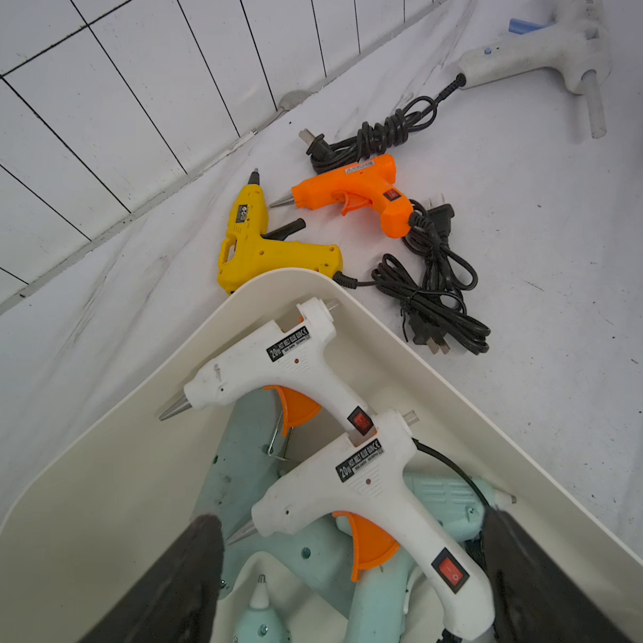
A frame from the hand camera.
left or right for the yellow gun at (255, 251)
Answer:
left
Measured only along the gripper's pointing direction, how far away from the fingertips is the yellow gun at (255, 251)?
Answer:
approx. 240 millimetres
